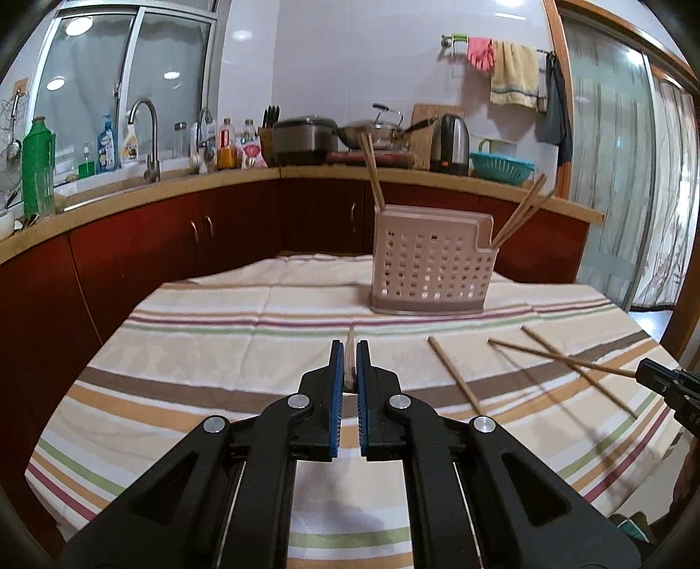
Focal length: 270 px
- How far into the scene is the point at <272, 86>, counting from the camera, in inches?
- 54.3 in, roughly.
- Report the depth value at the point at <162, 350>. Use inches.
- The depth is 10.9 in.
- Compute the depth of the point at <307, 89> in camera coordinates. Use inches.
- The point at <307, 89> sits about 51.3 in away.
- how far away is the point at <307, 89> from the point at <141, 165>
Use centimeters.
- Around 103.6 cm, point to point.
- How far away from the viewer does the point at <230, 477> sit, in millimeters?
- That's 54 mm.
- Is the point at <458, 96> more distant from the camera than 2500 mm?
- no
